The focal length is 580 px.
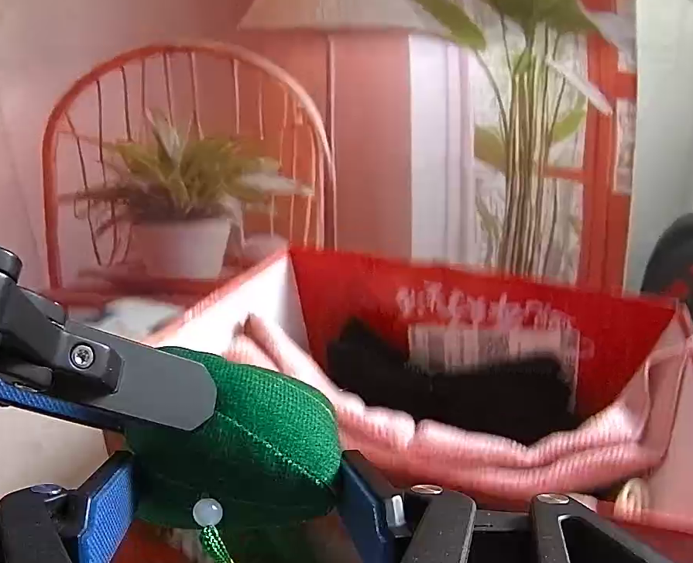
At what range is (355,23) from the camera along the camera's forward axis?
72.8 cm

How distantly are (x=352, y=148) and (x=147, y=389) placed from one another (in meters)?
0.698

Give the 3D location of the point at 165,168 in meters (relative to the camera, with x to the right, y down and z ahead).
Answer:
(-0.246, -0.160, 0.764)

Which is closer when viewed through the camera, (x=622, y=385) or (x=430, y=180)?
(x=622, y=385)

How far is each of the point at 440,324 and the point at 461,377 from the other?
1.68 inches

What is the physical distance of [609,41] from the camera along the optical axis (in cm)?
77.7

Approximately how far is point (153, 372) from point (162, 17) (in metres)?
0.696

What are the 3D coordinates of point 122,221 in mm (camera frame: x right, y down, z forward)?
(-316, -90, 781)

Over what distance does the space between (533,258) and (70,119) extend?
717mm

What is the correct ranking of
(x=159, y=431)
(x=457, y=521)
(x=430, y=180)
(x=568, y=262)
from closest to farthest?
(x=457, y=521), (x=159, y=431), (x=430, y=180), (x=568, y=262)

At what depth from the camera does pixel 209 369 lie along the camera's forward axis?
0.145 meters

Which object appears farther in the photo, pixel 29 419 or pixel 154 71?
pixel 154 71

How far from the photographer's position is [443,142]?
2.643 feet

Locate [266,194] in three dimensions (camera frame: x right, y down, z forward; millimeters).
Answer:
(-110, -122, 801)

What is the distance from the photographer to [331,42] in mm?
735

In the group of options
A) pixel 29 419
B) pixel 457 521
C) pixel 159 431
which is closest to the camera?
pixel 457 521

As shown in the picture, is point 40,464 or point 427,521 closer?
point 427,521

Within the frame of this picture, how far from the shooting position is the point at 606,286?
0.918m

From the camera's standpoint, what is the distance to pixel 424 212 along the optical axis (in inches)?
33.09

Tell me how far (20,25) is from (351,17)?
454 millimetres

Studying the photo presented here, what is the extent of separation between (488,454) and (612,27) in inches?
29.61

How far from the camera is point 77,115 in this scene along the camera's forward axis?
0.714 metres

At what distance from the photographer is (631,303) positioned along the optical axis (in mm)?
371
